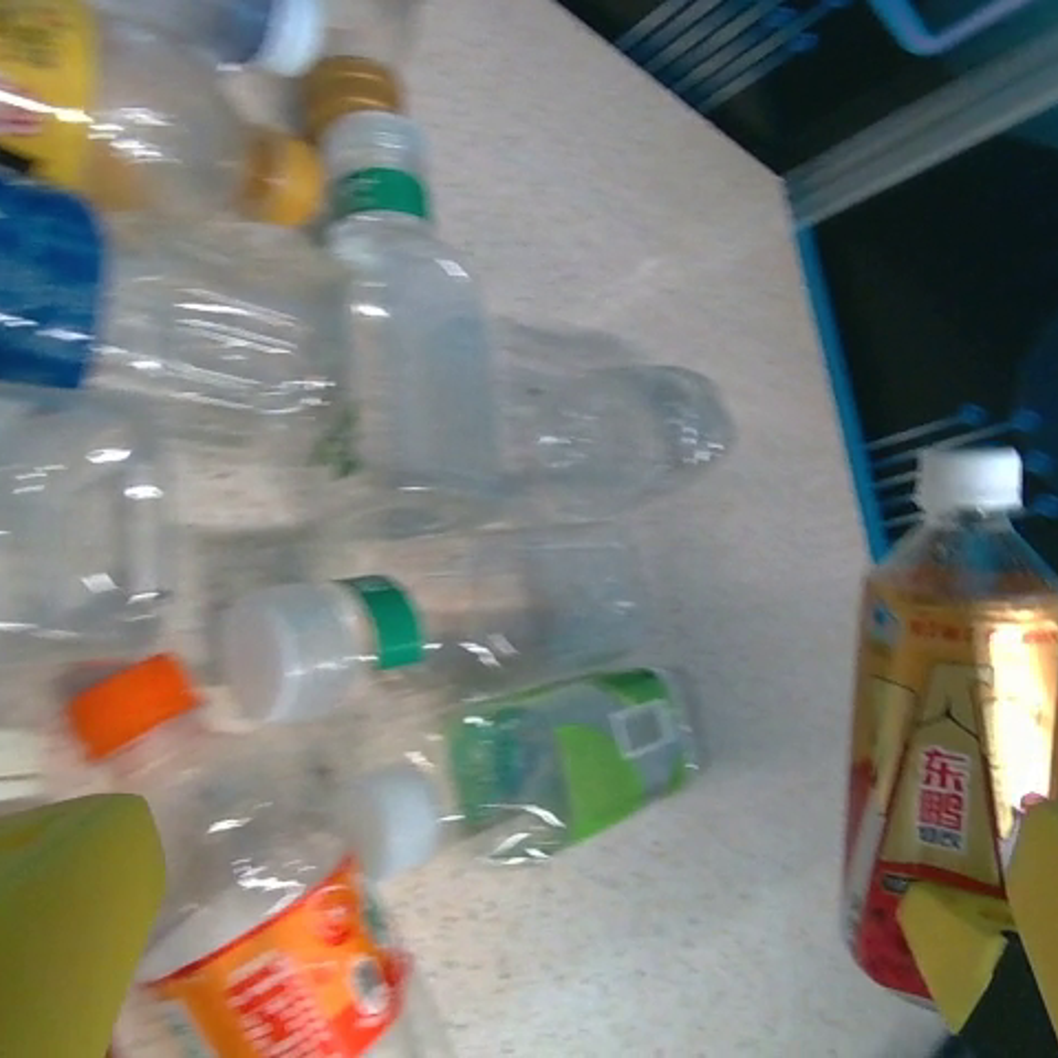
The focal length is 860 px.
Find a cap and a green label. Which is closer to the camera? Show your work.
Cap: at (153, 693), depth ~ 22.2 cm
Green label: at (386, 605), depth ~ 26.4 cm
Compare the depths: 22.2 < 26.4
Closer to the camera: cap
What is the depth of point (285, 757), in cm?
27.8
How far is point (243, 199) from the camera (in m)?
0.28
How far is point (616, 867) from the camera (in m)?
0.38
